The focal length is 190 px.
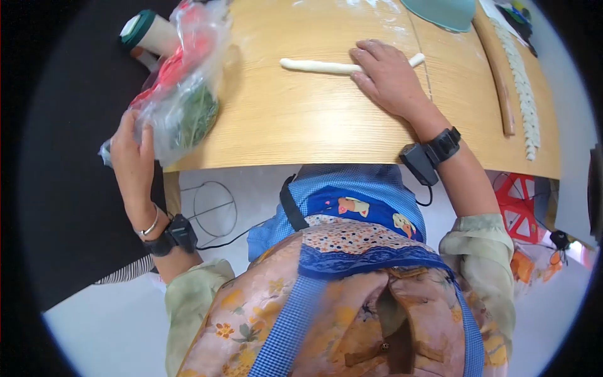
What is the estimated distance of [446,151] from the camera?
217 mm

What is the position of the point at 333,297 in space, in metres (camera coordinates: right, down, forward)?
(0.021, 0.092, 0.152)

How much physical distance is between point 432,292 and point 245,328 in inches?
6.97

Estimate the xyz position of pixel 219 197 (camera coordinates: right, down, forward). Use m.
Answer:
(-0.546, 0.030, 1.083)

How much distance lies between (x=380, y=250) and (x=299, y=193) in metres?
0.23

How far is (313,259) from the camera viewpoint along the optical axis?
0.677 feet

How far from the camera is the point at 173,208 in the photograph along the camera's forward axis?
2.052ft

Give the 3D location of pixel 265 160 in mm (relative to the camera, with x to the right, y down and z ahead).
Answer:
(-74, -54, 314)

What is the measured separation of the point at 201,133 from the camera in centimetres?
31.3

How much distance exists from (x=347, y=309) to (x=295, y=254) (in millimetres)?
90

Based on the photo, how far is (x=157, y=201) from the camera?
317 millimetres

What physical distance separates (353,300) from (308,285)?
52 millimetres

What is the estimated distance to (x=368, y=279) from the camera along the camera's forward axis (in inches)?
6.51

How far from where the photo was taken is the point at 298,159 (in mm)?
307

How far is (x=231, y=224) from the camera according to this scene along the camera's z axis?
1069mm

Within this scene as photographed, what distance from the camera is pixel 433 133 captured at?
0.22 metres

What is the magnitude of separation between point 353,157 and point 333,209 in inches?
4.58

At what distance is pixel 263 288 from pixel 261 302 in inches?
0.58
